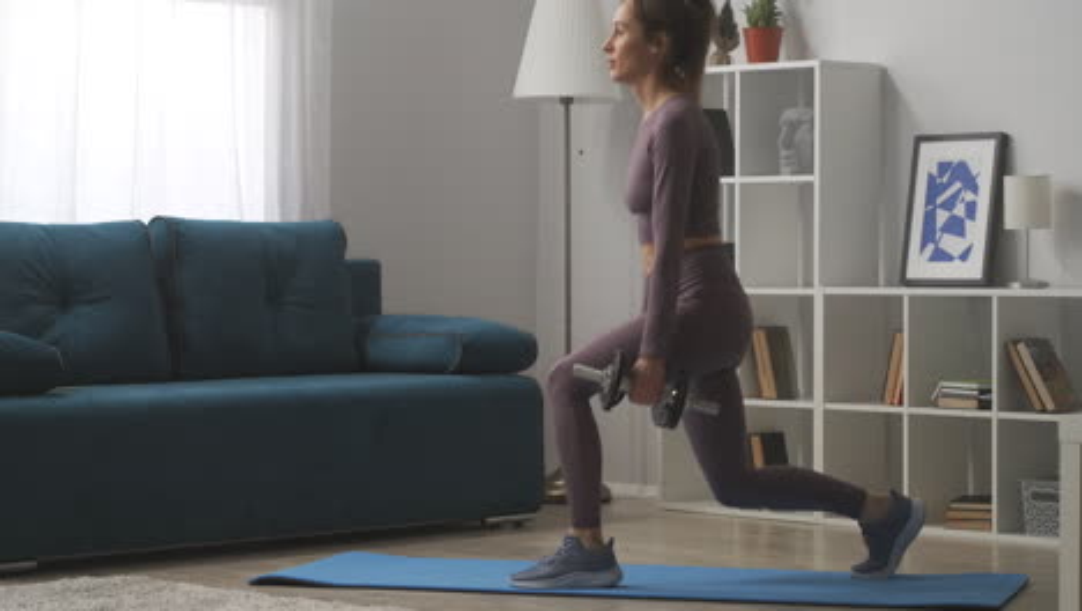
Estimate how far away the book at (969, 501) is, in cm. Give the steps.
Endpoints: (948, 503), (991, 503)
Actual size ≈ 12.6 cm
Size in pixels = 991 - 948 = 43 px
Focal length ≈ 1850 px
Depth = focal length * actual size / size in pixels = 1850 * 12.6 / 43 = 542.1 cm
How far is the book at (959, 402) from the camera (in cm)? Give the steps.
Endpoints: (935, 403), (991, 404)
Actual size ≈ 16.1 cm
Size in pixels = sqrt((991 - 935)^2 + (404 - 403)^2) = 56 px
Depth = focal length * actual size / size in pixels = 1850 * 16.1 / 56 = 531.9 cm
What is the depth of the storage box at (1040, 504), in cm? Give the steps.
Endpoints: (1040, 479), (1040, 536)
Actual size ≈ 15.9 cm
Size in pixels = 536 - 479 = 57 px
Depth = focal length * actual size / size in pixels = 1850 * 15.9 / 57 = 516.1 cm
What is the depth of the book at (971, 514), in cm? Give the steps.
Endpoints: (945, 514), (992, 515)
Actual size ≈ 13.3 cm
Size in pixels = sqrt((992 - 945)^2 + (515 - 514)^2) = 47 px
Depth = focal length * actual size / size in pixels = 1850 * 13.3 / 47 = 523.5 cm
